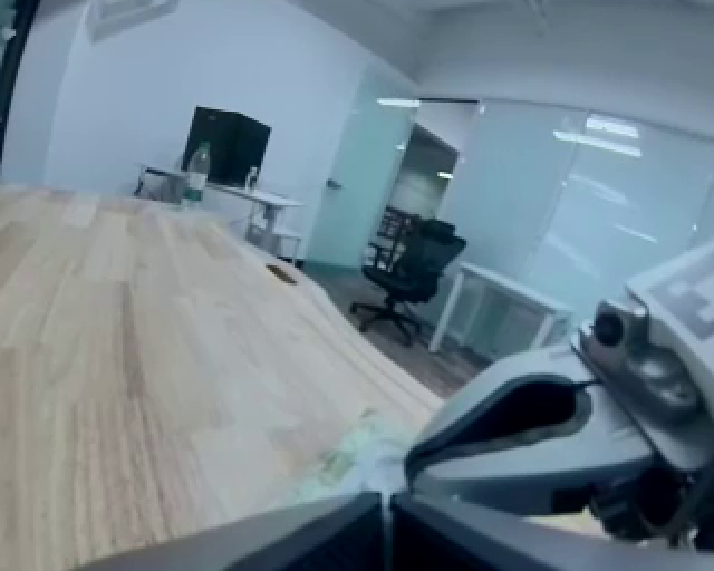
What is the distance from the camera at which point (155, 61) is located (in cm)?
234.9

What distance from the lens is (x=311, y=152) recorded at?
3526 mm

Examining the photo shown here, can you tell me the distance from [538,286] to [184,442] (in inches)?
120.86

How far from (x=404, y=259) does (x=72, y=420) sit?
297.7cm

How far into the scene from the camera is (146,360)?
0.906 feet

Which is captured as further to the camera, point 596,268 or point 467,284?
point 467,284

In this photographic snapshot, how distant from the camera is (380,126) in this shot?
12.830 feet

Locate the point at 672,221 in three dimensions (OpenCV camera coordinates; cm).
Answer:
(237.8, -56.7, 197.2)

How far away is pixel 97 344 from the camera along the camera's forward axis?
0.27 m

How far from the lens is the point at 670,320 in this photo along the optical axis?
11.4 centimetres

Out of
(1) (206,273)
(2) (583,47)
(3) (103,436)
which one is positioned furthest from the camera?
(2) (583,47)

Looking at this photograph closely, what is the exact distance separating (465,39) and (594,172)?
234.0 cm

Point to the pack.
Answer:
(349, 451)

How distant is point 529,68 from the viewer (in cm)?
291.7

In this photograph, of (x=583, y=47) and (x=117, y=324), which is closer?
(x=117, y=324)

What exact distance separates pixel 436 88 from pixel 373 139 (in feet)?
3.25

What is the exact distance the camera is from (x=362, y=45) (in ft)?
11.11

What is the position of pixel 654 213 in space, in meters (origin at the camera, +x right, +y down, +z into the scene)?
(2.293, -0.641, 2.081)
